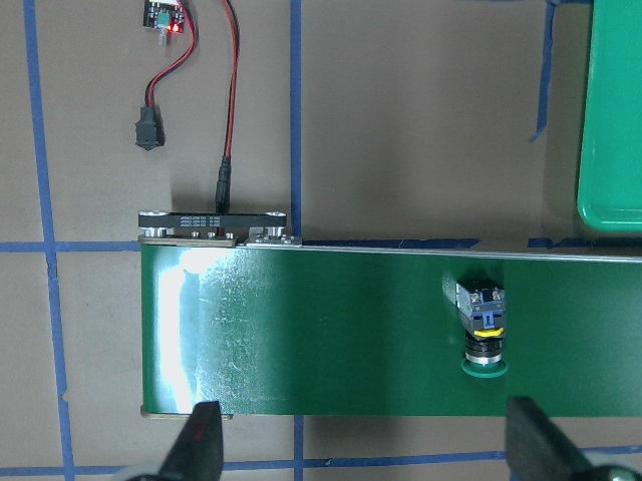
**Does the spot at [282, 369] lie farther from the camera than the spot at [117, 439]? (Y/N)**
N

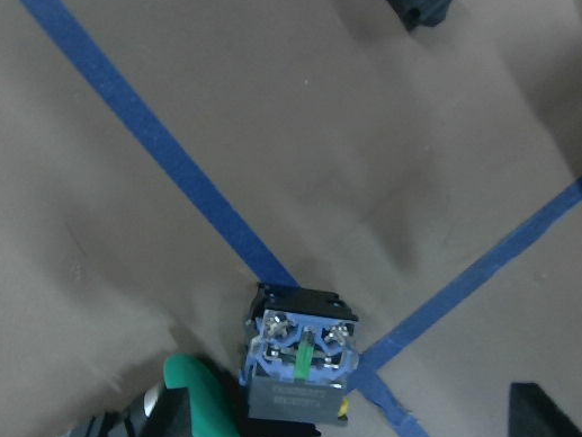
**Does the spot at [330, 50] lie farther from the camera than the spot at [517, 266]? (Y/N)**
N

